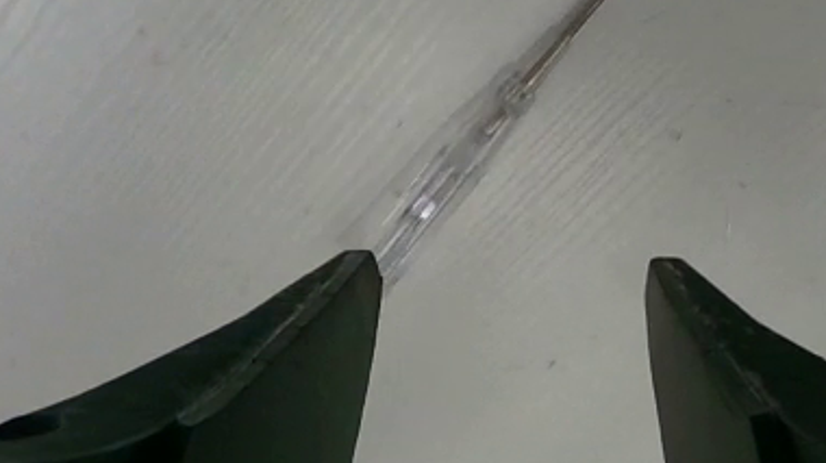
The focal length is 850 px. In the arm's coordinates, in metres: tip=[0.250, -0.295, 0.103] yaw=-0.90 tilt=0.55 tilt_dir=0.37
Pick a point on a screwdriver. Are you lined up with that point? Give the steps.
Screwdriver: pixel (448, 168)
Where the gripper would land: (468, 131)
Offset right in the image: about -0.006 m
Offset up in the image: about -0.011 m
Image right, in the arm's axes = (cos(yaw), sin(yaw)) = (cos(-0.90), sin(-0.90)) = (0.622, -0.783)
Image up, in the arm's axes = (-sin(yaw), cos(yaw)) = (0.783, 0.622)
Move = offset right * image right + offset up * image up = -0.006 * (0.622, -0.783) + (-0.011) * (0.783, 0.622) = (-0.012, -0.002) m
Target = tip + move = (0.250, -0.295) + (-0.012, -0.002) = (0.238, -0.297) m
Distance to move = sqrt((-0.012)^2 + (-0.002)^2) = 0.012 m
Lined up (within 0.02 m)? 0.012 < 0.02, so yes
